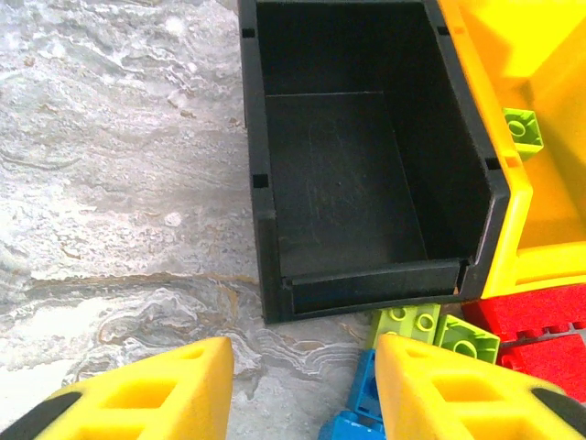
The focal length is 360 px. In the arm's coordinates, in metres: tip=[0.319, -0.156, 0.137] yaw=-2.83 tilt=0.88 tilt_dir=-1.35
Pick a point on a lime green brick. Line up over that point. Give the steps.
Lime green brick: pixel (459, 336)
Spot straight below the gripper: (278, 372)
Offset right in the image ~ 0.102 m
Offset up in the image ~ 0.019 m
Image right, in the arm's axes = (cos(yaw), sin(yaw)) = (cos(-2.83), sin(-2.83)) = (-0.952, -0.307)
Image up, in the arm's axes = (-sin(yaw), cos(yaw)) = (0.307, -0.952)
Move = offset right * image right + offset up * image up = 0.102 * (-0.952, -0.307) + 0.019 * (0.307, -0.952) = (-0.091, -0.049) m
New position = tip + move = (0.319, -0.156) + (-0.091, -0.049) = (0.228, -0.205) m
Length of the move = sqrt((-0.091)**2 + (-0.049)**2) = 0.103 m
Already lined up (within 0.02 m)? 0.103 >= 0.02, so no
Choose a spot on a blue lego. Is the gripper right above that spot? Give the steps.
Blue lego: pixel (363, 399)
Spot straight below the gripper: (278, 372)
Offset right in the image ~ 0.042 m
Offset up in the image ~ -0.013 m
Image right, in the arm's axes = (cos(yaw), sin(yaw)) = (cos(-2.83), sin(-2.83)) = (-0.952, -0.307)
Image up, in the arm's axes = (-sin(yaw), cos(yaw)) = (0.307, -0.952)
Move = offset right * image right + offset up * image up = 0.042 * (-0.952, -0.307) + (-0.013) * (0.307, -0.952) = (-0.044, -0.001) m
New position = tip + move = (0.319, -0.156) + (-0.044, -0.001) = (0.275, -0.157) m
Length of the move = sqrt((-0.044)**2 + (-0.001)**2) = 0.044 m
Lined up (within 0.02 m)? 0.044 >= 0.02, so no
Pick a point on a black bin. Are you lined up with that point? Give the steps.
Black bin: pixel (379, 187)
Spot straight below the gripper: (278, 372)
Offset right in the image ~ 0.066 m
Offset up in the image ~ 0.118 m
Image right, in the arm's axes = (cos(yaw), sin(yaw)) = (cos(-2.83), sin(-2.83)) = (-0.952, -0.307)
Image up, in the arm's axes = (-sin(yaw), cos(yaw)) = (0.307, -0.952)
Move = offset right * image right + offset up * image up = 0.066 * (-0.952, -0.307) + 0.118 * (0.307, -0.952) = (-0.027, -0.133) m
New position = tip + move = (0.319, -0.156) + (-0.027, -0.133) = (0.292, -0.289) m
Length of the move = sqrt((-0.027)**2 + (-0.133)**2) = 0.136 m
Lined up (within 0.02 m)? 0.136 >= 0.02, so no
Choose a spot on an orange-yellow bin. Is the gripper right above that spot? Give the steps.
Orange-yellow bin: pixel (522, 48)
Spot straight below the gripper: (278, 372)
Offset right in the image ~ 0.169 m
Offset up in the image ~ 0.215 m
Image right, in the arm's axes = (cos(yaw), sin(yaw)) = (cos(-2.83), sin(-2.83)) = (-0.952, -0.307)
Image up, in the arm's axes = (-sin(yaw), cos(yaw)) = (0.307, -0.952)
Move = offset right * image right + offset up * image up = 0.169 * (-0.952, -0.307) + 0.215 * (0.307, -0.952) = (-0.095, -0.257) m
New position = tip + move = (0.319, -0.156) + (-0.095, -0.257) = (0.224, -0.413) m
Length of the move = sqrt((-0.095)**2 + (-0.257)**2) = 0.274 m
Lined up (within 0.02 m)? 0.274 >= 0.02, so no
